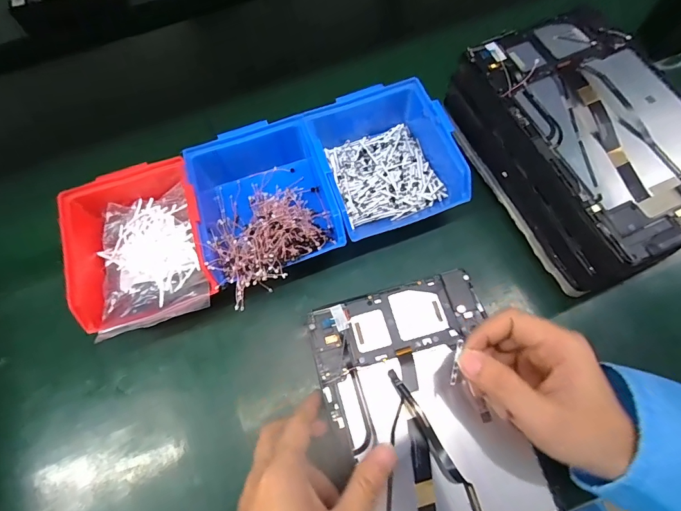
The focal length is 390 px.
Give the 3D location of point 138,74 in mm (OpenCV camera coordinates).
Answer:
(-427, -383, 827)

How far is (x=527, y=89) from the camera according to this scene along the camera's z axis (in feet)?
1.17

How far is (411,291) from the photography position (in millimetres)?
354

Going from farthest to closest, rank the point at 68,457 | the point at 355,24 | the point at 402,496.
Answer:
the point at 355,24 > the point at 68,457 > the point at 402,496

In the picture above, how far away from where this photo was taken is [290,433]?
0.28 metres

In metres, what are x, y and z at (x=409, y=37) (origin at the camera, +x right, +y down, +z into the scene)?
(0.151, -0.476, 0.854)

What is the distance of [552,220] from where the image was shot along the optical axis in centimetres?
34.3

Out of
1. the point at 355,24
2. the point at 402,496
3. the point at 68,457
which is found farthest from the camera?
the point at 355,24

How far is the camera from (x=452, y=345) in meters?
0.33

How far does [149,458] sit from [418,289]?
0.28 meters

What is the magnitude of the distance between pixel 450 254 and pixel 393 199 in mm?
81

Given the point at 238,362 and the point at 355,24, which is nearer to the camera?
the point at 238,362

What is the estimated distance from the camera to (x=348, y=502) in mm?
244

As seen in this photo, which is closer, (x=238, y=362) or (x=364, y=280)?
(x=238, y=362)

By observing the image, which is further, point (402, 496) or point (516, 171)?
point (516, 171)

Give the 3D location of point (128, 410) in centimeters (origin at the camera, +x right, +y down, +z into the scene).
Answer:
(-19.0, 13.9, 35.0)

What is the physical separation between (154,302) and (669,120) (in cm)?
48.2

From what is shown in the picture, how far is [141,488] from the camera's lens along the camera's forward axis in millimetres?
323

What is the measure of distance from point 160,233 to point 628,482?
41.1 cm

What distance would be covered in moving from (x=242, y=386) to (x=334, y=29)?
2.756 feet

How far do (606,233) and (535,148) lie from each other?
0.296ft

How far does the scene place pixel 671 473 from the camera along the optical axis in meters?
0.24

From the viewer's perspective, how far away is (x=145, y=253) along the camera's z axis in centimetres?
36.7
